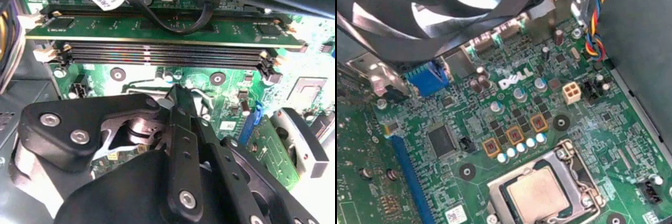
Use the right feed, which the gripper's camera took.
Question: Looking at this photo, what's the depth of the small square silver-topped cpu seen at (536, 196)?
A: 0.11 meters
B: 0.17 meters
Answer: B: 0.17 meters

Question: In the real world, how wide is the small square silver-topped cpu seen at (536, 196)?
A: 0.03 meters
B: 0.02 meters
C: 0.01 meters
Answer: A: 0.03 meters

